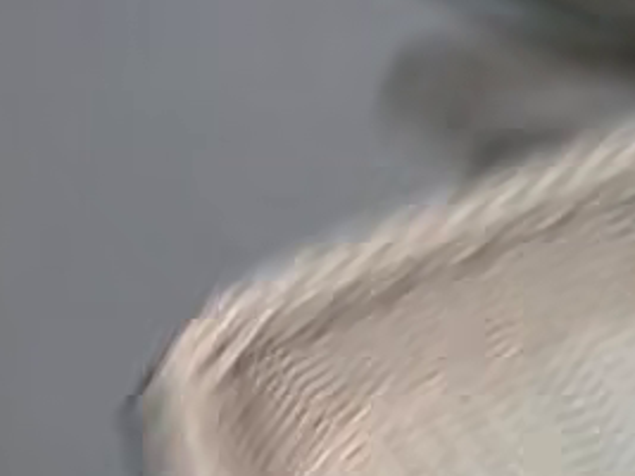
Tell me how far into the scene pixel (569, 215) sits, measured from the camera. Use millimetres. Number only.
288
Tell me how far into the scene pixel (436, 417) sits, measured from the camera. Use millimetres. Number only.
310
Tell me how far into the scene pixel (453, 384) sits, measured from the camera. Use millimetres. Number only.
312
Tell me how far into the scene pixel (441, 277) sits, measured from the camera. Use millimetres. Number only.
293
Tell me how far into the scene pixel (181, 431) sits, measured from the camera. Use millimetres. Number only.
271
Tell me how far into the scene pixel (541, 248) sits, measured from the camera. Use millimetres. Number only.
296
